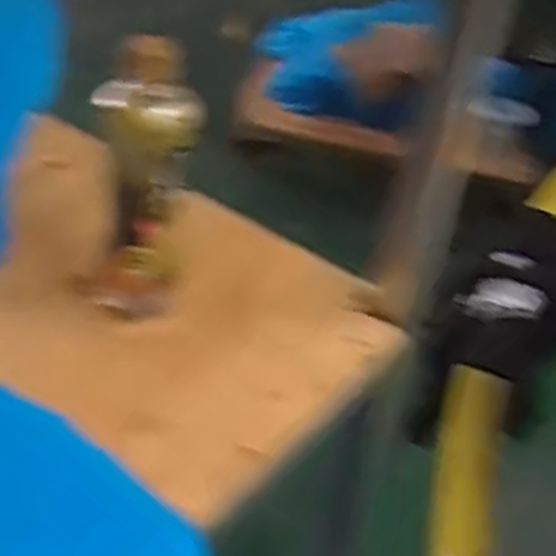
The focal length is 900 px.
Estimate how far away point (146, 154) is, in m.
0.636
